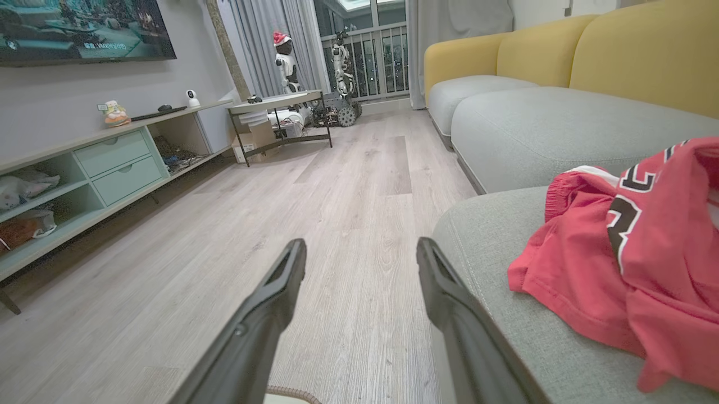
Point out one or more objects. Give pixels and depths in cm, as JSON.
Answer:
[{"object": "clothing", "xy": [634, 252], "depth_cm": 20.1}, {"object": "small table", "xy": [280, 102], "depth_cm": 201.7}]

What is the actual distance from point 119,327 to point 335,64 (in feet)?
9.891

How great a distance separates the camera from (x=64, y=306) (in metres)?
1.007

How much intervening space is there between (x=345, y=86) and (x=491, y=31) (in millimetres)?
1650

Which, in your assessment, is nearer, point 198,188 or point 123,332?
point 123,332

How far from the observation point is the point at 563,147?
681 millimetres

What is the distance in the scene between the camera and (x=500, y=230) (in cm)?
40.0

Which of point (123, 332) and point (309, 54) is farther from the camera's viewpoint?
point (309, 54)

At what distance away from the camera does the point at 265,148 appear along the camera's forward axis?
238.8 centimetres

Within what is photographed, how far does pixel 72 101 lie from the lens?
5.006 ft

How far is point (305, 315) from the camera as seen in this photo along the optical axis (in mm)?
786

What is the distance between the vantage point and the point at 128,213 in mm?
1808

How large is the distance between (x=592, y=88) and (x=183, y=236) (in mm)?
2078

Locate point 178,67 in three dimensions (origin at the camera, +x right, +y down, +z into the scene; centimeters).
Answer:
(-148.8, -112.5, 228.5)

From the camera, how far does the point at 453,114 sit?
172.1 centimetres

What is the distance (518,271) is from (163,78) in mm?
2695

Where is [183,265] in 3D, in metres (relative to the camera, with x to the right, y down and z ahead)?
(-0.700, 0.249, 1.120)

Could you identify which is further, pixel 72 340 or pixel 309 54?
pixel 309 54
